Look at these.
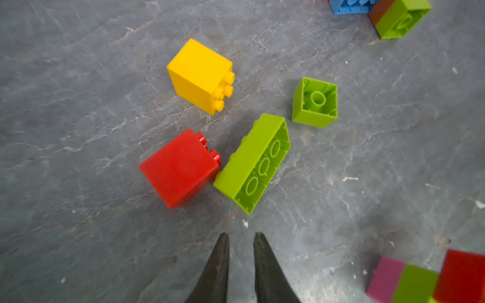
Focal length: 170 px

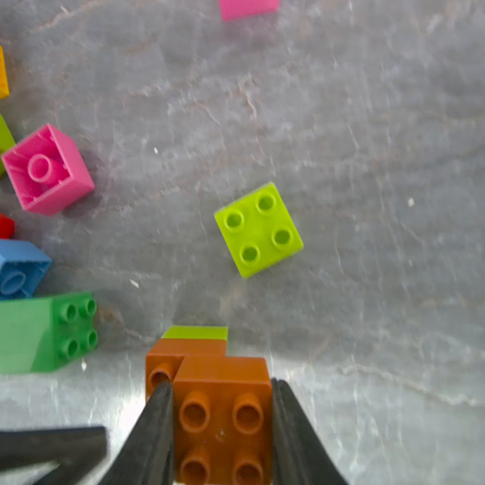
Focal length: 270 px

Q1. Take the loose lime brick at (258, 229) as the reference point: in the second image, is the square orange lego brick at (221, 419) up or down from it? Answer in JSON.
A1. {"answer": "down"}

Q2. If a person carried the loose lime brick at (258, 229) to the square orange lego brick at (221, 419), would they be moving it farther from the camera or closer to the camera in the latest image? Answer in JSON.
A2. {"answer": "closer"}

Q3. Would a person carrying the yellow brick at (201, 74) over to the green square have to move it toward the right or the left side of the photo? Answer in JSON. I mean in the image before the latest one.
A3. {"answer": "right"}

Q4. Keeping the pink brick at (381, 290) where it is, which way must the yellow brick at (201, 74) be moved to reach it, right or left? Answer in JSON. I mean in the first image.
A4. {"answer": "right"}

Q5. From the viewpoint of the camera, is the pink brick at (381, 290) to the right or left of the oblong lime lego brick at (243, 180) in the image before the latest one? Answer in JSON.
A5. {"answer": "right"}

